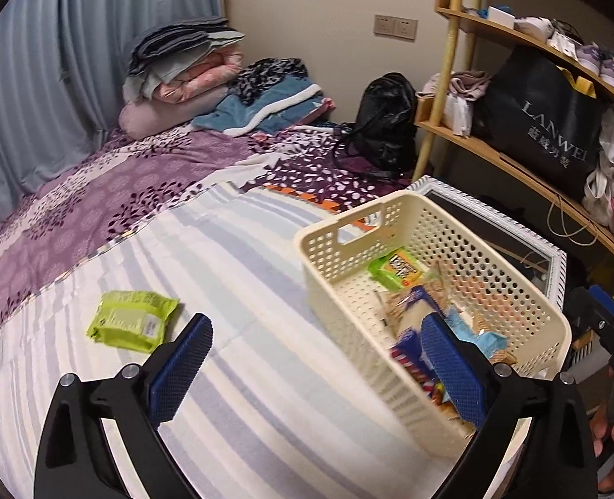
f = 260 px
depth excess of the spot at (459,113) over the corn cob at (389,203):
Not visible.
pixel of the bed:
(241,287)
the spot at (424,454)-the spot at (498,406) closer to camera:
The spot at (498,406).
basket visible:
Yes.
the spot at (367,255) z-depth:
347 millimetres.
